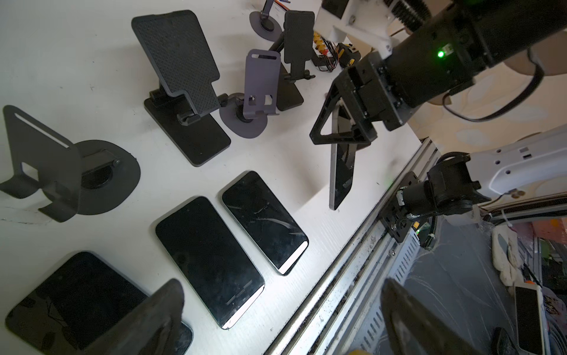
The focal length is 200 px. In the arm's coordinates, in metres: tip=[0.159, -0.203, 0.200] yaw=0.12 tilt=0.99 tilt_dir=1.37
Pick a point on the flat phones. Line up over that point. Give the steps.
Flat phones: pixel (208, 261)
Going straight down, the gripper lands at: (215, 285)
Error right in the picture: about -0.012 m
Error up in the picture: about 0.026 m
Picture right, in the arm's axes = (cos(yaw), sin(yaw)) = (cos(0.12), sin(0.12)) = (0.993, 0.120)
Picture up, in the arm's axes = (-sin(yaw), cos(yaw)) = (-0.120, 0.993)
Move = error right * picture right + error up * picture up = -0.012 * (0.993, 0.120) + 0.026 * (-0.120, 0.993) = (-0.015, 0.024) m
Target = tip + move = (0.159, -0.203) + (-0.015, 0.024) = (0.144, -0.179) m
Distance to move = sqrt((-0.015)^2 + 0.024^2) = 0.028 m
Already lined up (within 0.02 m)? 0.028 >= 0.02, so no
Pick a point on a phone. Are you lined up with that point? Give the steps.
Phone: pixel (342, 175)
Going straight down, the gripper lands at: (215, 285)
Error right in the picture: about 0.129 m
Error up in the picture: about 0.120 m
Picture right, in the arm's axes = (cos(yaw), sin(yaw)) = (cos(0.12), sin(0.12)) = (0.993, 0.120)
Picture up, in the arm's axes = (-sin(yaw), cos(yaw)) = (-0.120, 0.993)
Move = error right * picture right + error up * picture up = 0.129 * (0.993, 0.120) + 0.120 * (-0.120, 0.993) = (0.114, 0.135) m
Target = tip + move = (0.159, -0.203) + (0.114, 0.135) = (0.273, -0.068) m
Distance to move = sqrt(0.114^2 + 0.135^2) = 0.177 m
Lined up (within 0.02 m)? 0.177 >= 0.02, so no
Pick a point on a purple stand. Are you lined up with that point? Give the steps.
Purple stand: pixel (260, 89)
Going straight down, the gripper lands at: (215, 285)
Error right in the picture: about 0.019 m
Error up in the picture: about 0.241 m
Picture right, in the arm's axes = (cos(yaw), sin(yaw)) = (cos(0.12), sin(0.12)) = (0.993, 0.120)
Picture up, in the arm's axes = (-sin(yaw), cos(yaw)) = (-0.120, 0.993)
Move = error right * picture right + error up * picture up = 0.019 * (0.993, 0.120) + 0.241 * (-0.120, 0.993) = (-0.010, 0.242) m
Target = tip + move = (0.159, -0.203) + (-0.010, 0.242) = (0.149, 0.039) m
Distance to move = sqrt((-0.010)^2 + 0.242^2) = 0.242 m
Lined up (within 0.02 m)? 0.242 >= 0.02, so no
